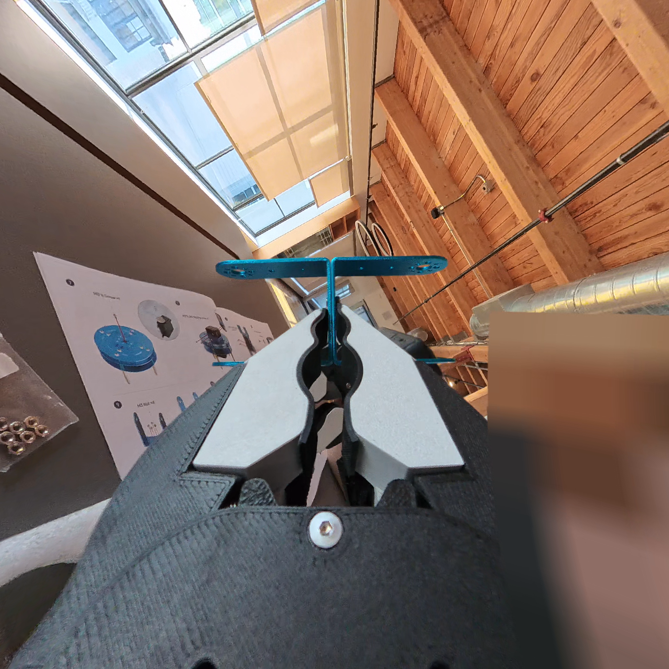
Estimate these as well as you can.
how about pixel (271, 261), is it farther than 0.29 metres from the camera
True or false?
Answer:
false
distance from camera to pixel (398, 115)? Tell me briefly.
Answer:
Roughly 3.82 metres.
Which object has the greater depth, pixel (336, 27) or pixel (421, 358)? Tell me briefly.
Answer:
Looks like pixel (336, 27).
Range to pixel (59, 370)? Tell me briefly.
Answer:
Approximately 0.15 metres.
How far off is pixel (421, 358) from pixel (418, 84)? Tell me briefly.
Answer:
Estimated: 4.58 metres.
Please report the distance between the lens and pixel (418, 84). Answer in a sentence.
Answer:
Pixel (418, 84) sits about 3.46 metres away.
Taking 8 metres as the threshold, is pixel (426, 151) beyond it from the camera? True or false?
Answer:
false
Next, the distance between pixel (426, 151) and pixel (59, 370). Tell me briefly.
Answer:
Around 4.60 metres.
